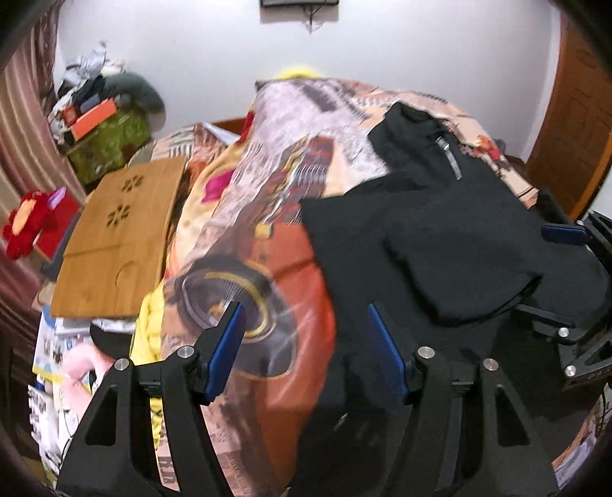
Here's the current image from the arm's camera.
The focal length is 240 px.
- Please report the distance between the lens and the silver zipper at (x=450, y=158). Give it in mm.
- 336mm or so.
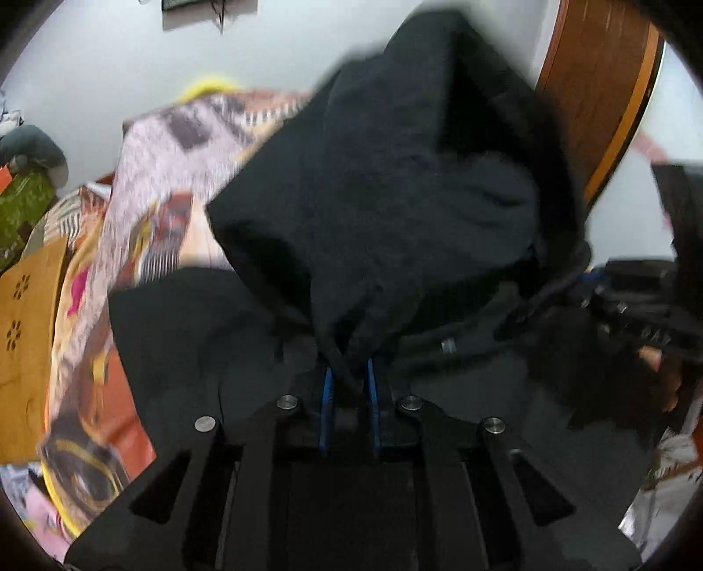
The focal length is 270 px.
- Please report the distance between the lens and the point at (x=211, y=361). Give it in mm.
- 178mm or so.
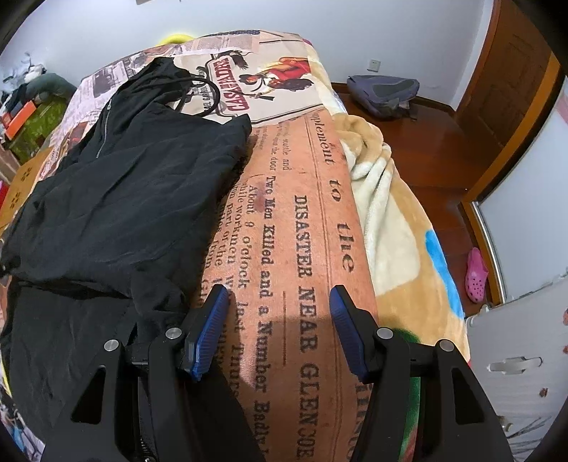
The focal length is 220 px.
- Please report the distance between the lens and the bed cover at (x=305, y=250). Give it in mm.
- 138mm or so.
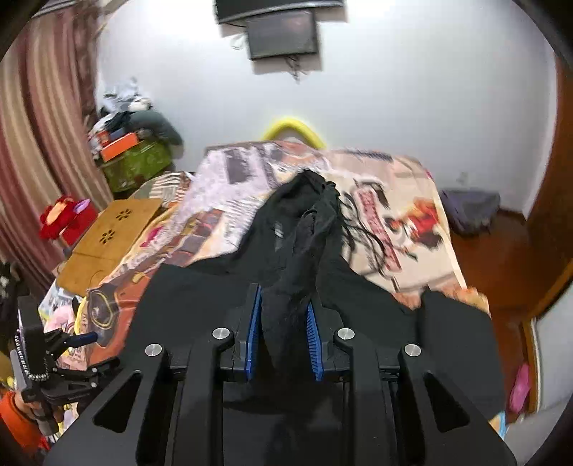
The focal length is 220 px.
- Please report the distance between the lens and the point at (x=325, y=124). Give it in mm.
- 1243mm or so.
